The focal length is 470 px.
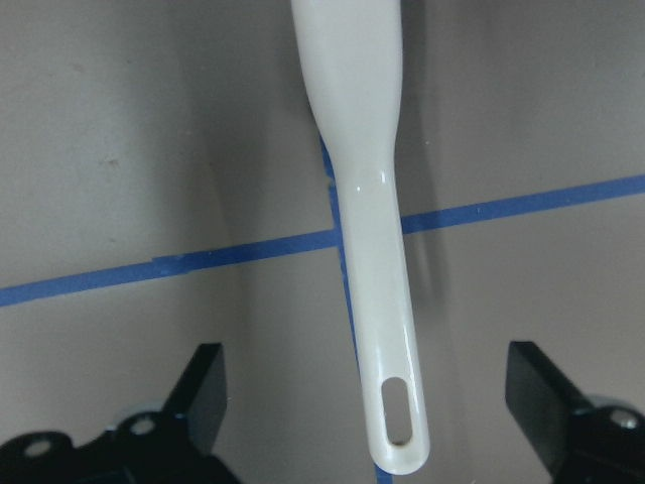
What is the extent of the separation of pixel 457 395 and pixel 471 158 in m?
0.145

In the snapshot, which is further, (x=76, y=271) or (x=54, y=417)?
(x=54, y=417)

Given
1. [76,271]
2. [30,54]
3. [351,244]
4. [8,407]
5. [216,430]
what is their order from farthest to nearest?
1. [8,407]
2. [76,271]
3. [30,54]
4. [351,244]
5. [216,430]

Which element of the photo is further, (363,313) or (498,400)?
(498,400)

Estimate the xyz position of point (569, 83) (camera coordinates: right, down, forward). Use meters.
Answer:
(0.118, -0.077, 0.231)

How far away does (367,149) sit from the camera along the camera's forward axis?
0.181m

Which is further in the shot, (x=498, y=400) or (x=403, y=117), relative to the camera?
(x=498, y=400)

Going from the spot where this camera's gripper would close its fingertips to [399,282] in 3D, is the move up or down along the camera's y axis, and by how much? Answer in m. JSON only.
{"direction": "up", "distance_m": 0.022}

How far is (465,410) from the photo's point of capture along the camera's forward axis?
0.957ft

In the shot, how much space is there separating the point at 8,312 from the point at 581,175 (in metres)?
0.316

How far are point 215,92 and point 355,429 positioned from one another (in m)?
0.212

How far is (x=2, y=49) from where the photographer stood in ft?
0.703

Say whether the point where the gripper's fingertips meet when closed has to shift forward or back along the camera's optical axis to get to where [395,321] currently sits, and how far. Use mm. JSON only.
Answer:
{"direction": "forward", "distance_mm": 26}

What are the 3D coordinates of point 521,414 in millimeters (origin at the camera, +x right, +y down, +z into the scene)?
(54, 49, 132)

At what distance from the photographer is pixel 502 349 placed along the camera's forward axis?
0.279 m

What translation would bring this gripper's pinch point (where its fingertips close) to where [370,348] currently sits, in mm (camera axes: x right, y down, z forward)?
(4, 4, 28)

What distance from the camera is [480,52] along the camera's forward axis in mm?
225

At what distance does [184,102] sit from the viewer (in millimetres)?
226

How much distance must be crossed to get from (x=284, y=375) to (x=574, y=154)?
200mm

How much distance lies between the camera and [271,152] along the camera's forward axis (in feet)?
0.771

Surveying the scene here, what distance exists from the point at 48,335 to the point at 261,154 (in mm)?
158

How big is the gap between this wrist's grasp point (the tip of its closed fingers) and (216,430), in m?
0.053

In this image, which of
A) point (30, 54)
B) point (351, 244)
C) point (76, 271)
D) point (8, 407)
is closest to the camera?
point (351, 244)

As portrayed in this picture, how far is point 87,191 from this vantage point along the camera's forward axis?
0.778ft

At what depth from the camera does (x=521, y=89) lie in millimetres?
231

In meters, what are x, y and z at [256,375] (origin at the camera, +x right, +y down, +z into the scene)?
(-0.043, 0.079, 0.277)

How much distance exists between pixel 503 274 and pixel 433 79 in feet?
0.372
